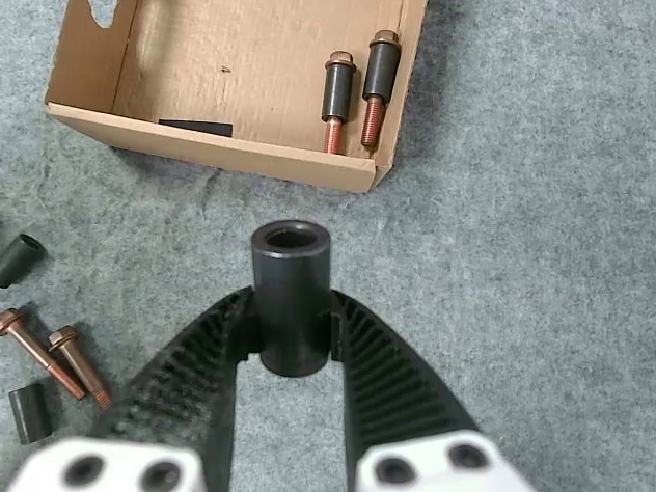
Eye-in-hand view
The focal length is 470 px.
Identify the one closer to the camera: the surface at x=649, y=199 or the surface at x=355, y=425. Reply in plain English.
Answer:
The surface at x=355, y=425.
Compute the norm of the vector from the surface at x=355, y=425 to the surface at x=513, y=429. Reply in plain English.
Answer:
Best guess: 25.5 cm.
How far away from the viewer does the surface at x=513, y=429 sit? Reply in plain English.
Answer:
Close to 30.3 cm.
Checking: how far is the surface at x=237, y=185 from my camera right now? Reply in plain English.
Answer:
Looks like 31.7 cm.
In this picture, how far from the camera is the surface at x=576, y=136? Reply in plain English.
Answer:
The surface at x=576, y=136 sits about 31.7 cm away.
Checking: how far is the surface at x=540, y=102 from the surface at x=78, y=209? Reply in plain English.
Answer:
Straight line: 32.1 cm.
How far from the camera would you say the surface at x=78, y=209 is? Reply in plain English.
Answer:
It's about 32.0 cm away.
